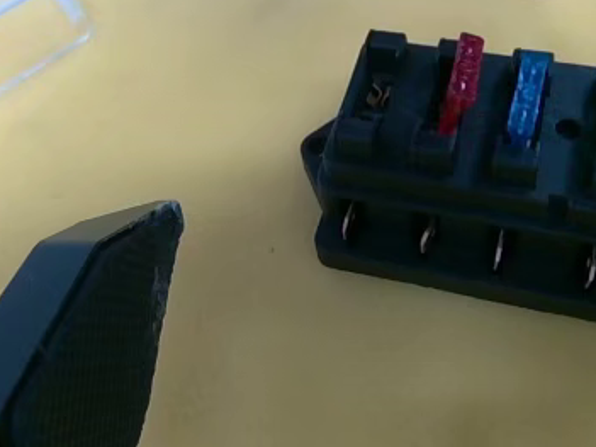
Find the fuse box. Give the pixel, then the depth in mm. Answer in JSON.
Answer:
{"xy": [566, 191], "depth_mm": 120}

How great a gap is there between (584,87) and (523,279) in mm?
41

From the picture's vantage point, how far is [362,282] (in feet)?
0.482

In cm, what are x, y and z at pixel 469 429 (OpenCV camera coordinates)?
(3.2, 3.8, 12.6)

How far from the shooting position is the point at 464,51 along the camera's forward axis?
0.131 meters

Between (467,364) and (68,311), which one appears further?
(467,364)

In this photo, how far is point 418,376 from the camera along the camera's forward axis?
13.4cm

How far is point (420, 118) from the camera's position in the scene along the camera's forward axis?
13.0 centimetres

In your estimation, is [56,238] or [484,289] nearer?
[56,238]

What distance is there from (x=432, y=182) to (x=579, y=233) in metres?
0.029

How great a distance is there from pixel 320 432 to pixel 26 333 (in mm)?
76

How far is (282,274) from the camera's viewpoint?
149 millimetres

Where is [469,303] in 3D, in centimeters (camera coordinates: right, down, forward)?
(3.6, 1.7, 14.2)

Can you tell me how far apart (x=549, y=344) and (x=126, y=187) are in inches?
4.05

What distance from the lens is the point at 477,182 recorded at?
12.4 centimetres

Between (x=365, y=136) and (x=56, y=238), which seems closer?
(x=56, y=238)

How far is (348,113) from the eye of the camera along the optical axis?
0.436 feet

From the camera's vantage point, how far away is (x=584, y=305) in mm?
129
